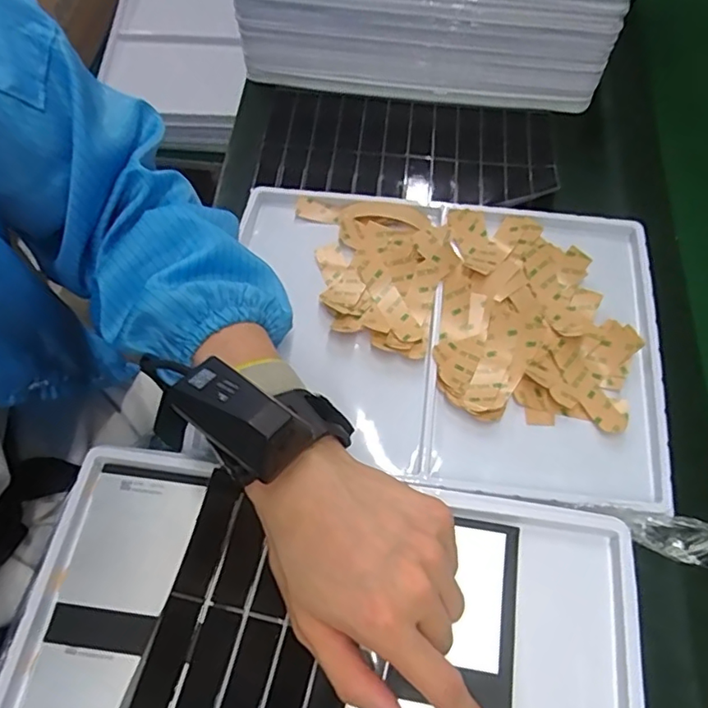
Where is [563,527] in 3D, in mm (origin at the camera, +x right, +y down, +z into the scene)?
(122, 101, 318)

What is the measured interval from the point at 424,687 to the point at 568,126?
500 millimetres

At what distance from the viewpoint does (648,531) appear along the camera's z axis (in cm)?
33.7

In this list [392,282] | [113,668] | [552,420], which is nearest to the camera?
[113,668]

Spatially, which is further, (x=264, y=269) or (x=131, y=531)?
(x=131, y=531)

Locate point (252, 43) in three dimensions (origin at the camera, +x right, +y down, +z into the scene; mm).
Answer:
(-93, -286, 544)

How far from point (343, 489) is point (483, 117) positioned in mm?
425

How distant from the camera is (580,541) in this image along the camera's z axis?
314 millimetres

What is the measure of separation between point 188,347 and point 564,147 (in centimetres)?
41.5

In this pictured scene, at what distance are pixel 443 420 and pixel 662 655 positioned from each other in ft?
0.627

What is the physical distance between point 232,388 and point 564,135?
438 millimetres

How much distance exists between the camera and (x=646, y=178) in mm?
525

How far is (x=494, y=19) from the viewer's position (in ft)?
1.597

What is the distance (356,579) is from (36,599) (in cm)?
18.4

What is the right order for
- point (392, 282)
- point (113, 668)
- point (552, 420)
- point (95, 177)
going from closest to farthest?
point (113, 668) → point (95, 177) → point (552, 420) → point (392, 282)

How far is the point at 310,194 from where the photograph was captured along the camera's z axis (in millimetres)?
473

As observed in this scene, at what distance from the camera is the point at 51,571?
12.22 inches

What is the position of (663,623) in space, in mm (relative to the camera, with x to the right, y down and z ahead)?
(186, 162, 323)

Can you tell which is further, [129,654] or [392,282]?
[392,282]

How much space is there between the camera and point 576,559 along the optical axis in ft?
1.027

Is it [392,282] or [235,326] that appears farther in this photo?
[392,282]

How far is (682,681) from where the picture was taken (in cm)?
30.8

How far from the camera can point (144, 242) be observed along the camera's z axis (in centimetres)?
33.8
